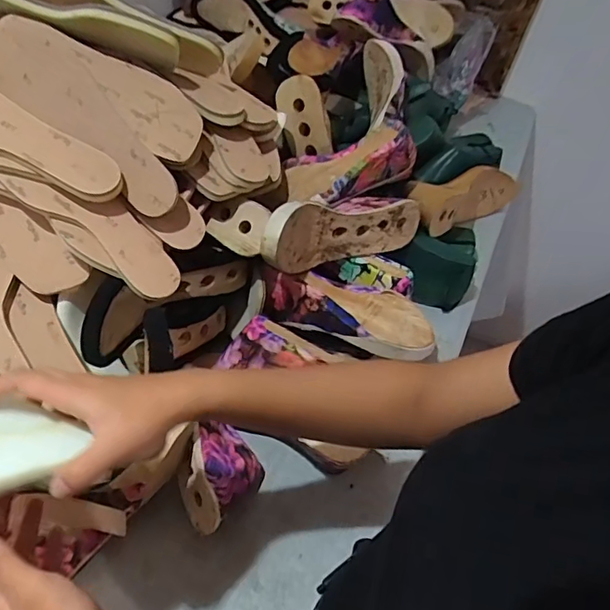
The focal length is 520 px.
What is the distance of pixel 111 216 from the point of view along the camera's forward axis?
52.4 cm

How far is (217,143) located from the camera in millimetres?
591

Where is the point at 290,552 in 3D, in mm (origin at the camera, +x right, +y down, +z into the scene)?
(-16, 267, 544)

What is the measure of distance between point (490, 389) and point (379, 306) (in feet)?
0.937

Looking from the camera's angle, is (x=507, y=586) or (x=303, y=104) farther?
(x=303, y=104)

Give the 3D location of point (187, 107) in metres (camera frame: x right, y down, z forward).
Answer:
(-0.130, -0.217, 0.573)

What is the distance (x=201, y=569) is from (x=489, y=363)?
0.383 m

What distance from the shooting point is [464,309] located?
0.758m

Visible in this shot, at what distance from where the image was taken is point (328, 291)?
0.619 m

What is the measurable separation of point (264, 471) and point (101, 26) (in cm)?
51.3

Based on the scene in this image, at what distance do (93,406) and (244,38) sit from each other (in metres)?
0.787

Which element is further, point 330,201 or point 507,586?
point 330,201

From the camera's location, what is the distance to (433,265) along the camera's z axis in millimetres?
697

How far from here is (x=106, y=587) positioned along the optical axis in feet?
1.639

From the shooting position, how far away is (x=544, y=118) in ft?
3.597

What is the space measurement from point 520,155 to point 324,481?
87.5 centimetres

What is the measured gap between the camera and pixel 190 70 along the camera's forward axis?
60.4cm

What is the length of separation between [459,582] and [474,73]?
0.853 m

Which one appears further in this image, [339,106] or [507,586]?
[339,106]

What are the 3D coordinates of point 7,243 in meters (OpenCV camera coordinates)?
(-0.317, -0.065, 0.533)

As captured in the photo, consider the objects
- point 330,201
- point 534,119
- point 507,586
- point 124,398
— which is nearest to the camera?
point 124,398

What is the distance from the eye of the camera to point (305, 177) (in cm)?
66.9

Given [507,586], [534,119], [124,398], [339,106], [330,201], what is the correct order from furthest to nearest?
[534,119], [339,106], [330,201], [507,586], [124,398]
